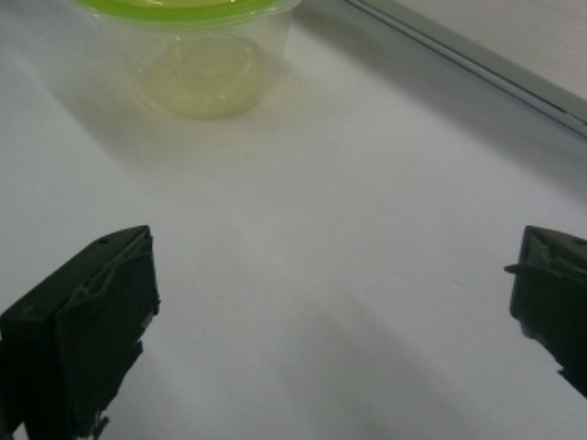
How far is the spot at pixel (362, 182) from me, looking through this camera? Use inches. 7.0 in
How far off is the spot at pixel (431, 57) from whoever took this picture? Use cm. 22.5 cm
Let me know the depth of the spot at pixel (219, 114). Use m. 0.200 m
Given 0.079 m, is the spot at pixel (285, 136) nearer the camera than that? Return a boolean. False
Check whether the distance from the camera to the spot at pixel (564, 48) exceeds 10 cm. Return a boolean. True
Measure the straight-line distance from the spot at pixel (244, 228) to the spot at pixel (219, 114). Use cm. 6.9 cm
